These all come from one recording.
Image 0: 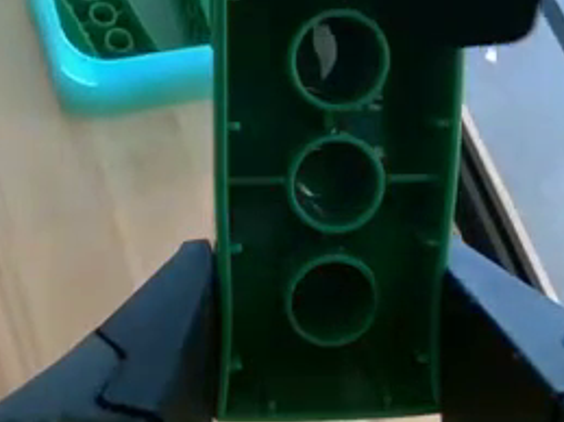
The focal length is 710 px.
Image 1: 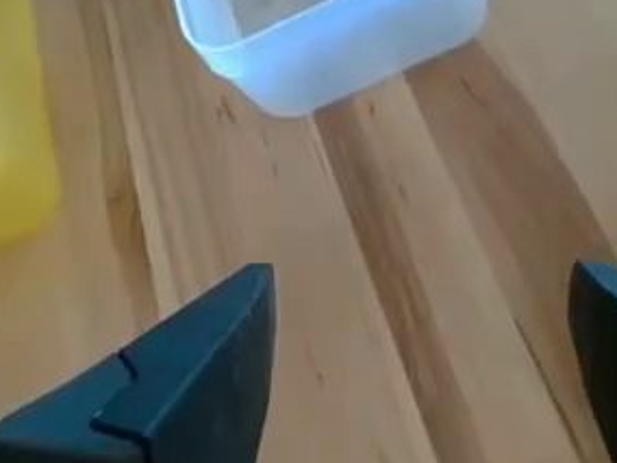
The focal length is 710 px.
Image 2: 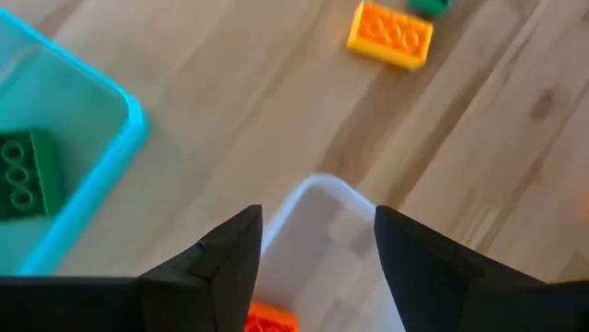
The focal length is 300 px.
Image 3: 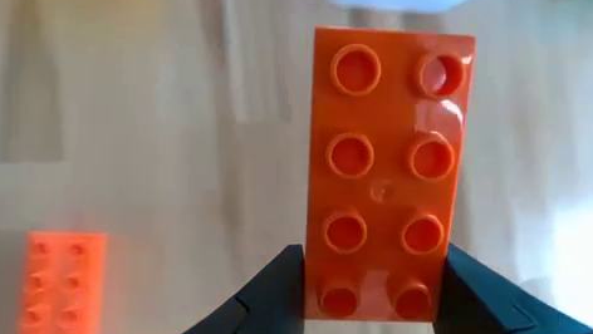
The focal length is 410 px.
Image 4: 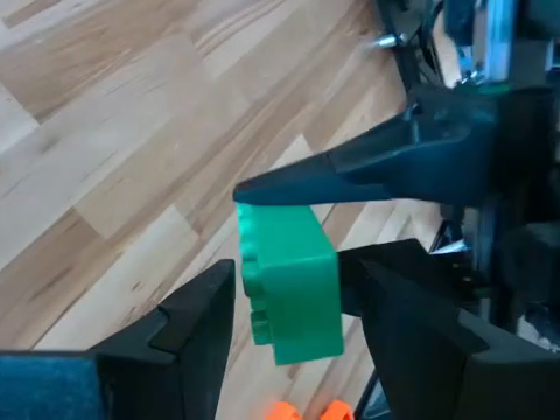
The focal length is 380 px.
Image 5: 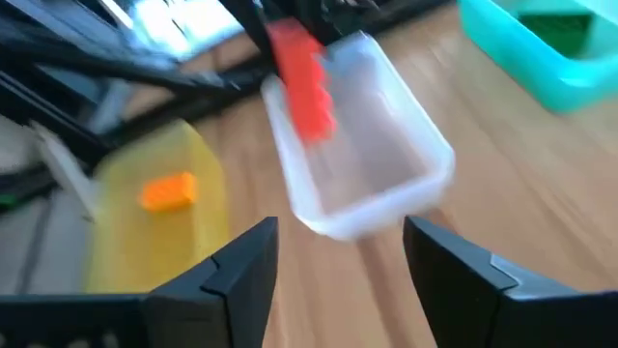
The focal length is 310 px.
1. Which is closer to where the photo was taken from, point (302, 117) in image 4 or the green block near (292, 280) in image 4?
The green block near (292, 280) in image 4
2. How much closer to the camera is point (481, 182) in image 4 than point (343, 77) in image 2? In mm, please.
139mm
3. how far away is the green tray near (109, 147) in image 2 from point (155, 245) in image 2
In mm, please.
88mm
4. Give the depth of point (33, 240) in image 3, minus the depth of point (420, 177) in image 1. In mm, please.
-86mm
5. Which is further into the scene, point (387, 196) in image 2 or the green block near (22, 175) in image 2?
Point (387, 196) in image 2
